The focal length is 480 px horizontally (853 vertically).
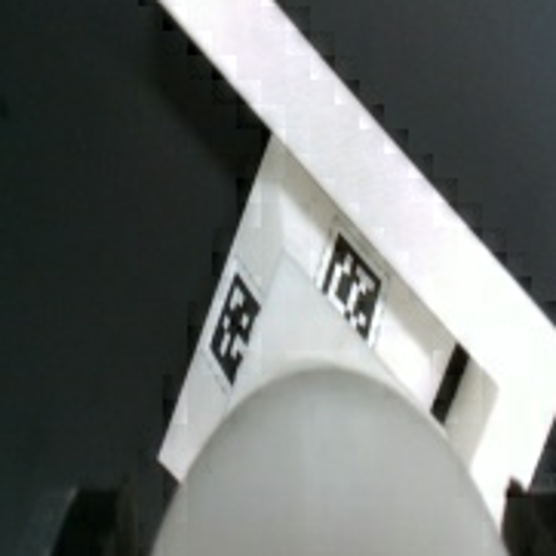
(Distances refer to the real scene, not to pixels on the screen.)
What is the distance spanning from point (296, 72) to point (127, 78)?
7.4 cm

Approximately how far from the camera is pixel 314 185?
0.182 metres

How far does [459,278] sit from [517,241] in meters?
0.044

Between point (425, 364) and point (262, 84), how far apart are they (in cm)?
8.6

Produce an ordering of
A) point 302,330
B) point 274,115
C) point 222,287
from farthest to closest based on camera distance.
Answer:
point 222,287, point 274,115, point 302,330

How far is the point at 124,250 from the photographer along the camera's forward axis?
7.87 inches

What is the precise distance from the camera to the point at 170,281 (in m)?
0.200

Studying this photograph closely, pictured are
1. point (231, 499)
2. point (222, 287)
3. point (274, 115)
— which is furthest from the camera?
point (222, 287)

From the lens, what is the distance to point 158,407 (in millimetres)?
204

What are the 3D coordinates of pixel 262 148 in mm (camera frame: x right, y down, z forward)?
(-6, -29, 195)

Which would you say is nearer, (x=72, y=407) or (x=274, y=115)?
(x=274, y=115)

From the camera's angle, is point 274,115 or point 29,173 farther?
point 29,173

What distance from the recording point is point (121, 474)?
0.206m

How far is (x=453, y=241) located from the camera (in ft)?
0.544

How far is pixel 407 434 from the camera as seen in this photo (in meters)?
0.069

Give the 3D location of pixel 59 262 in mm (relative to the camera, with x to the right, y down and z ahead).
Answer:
(-89, -4, 201)

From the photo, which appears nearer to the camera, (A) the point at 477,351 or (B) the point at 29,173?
(A) the point at 477,351

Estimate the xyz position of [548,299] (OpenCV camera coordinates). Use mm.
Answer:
(110, 5, 195)

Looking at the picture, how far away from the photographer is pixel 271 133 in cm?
19.4

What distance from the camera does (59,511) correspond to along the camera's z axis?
8.1cm

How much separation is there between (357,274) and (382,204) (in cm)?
2.4

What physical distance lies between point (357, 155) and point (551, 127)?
8.6 centimetres
